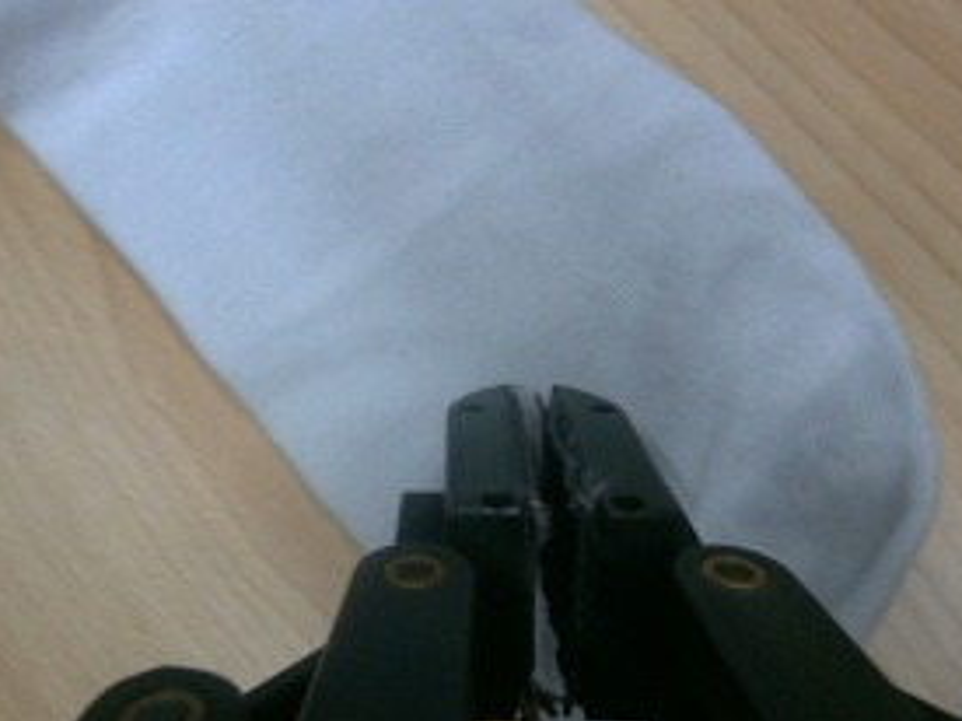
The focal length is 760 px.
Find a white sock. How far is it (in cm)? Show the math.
Location: (501, 229)
Edges: (259, 418), (650, 57)
Size in the image = sqrt((650 - 259)**2 + (418 - 57)**2) = 532 px
Real size ~ 8.5 cm
Distance = focal length * real size / size in the image = 760 * 8.5 / 532 = 12.1 cm
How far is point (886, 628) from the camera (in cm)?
11.0
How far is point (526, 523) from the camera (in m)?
0.077
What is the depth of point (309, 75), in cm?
12.2
